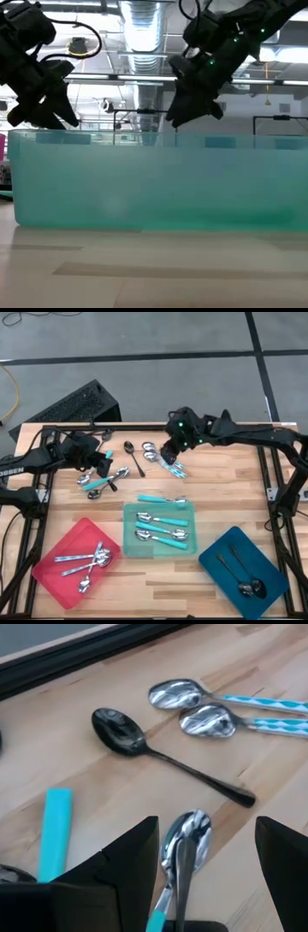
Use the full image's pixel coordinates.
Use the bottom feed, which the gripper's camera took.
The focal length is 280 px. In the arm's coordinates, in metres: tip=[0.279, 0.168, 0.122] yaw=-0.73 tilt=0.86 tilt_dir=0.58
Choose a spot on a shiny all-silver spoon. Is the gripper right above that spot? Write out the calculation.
Shiny all-silver spoon: pixel (188, 839)
Where the gripper would land: (151, 875)
Error right in the image ≈ 0.026 m
Error up in the image ≈ 0.027 m
Image right, in the arm's axes = (cos(yaw), sin(yaw)) = (cos(-0.73), sin(-0.73)) = (0.745, -0.667)
Image up, in the arm's axes = (-sin(yaw), cos(yaw)) = (0.667, 0.745)
Move = error right * image right + error up * image up = 0.026 * (0.745, -0.667) + 0.027 * (0.667, 0.745) = (0.037, 0.003) m
Target = tip + move = (0.279, 0.168) + (0.037, 0.003) = (0.316, 0.171) m
Length of the move = sqrt(0.037^2 + 0.003^2) = 0.037 m
Lined up (within 0.02 m)? 0.037 >= 0.02, so no
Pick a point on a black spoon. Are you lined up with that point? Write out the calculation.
Black spoon: pixel (123, 734)
Where the gripper would land: (151, 875)
Error right in the image ≈ -0.035 m
Error up in the image ≈ 0.115 m
Image right, in the arm's axes = (cos(yaw), sin(yaw)) = (cos(-0.73), sin(-0.73)) = (0.745, -0.667)
Image up, in the arm's axes = (-sin(yaw), cos(yaw)) = (0.667, 0.745)
Move = error right * image right + error up * image up = -0.035 * (0.745, -0.667) + 0.115 * (0.667, 0.745) = (0.051, 0.109) m
Target = tip + move = (0.279, 0.168) + (0.051, 0.109) = (0.330, 0.277) m
Length of the move = sqrt(0.051^2 + 0.109^2) = 0.120 m
Lined up (within 0.02 m)? 0.120 >= 0.02, so no
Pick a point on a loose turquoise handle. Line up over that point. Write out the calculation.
Loose turquoise handle: pixel (56, 829)
Where the gripper would land: (151, 875)
Error right in the image ≈ -0.074 m
Error up in the image ≈ 0.027 m
Image right, in the arm's axes = (cos(yaw), sin(yaw)) = (cos(-0.73), sin(-0.73)) = (0.745, -0.667)
Image up, in the arm's axes = (-sin(yaw), cos(yaw)) = (0.667, 0.745)
Move = error right * image right + error up * image up = -0.074 * (0.745, -0.667) + 0.027 * (0.667, 0.745) = (-0.037, 0.069) m
Target = tip + move = (0.279, 0.168) + (-0.037, 0.069) = (0.242, 0.237) m
Length of the move = sqrt((-0.037)^2 + 0.069^2) = 0.078 m
Lined up before moving (within 0.02 m)? 0.078 >= 0.02, so no
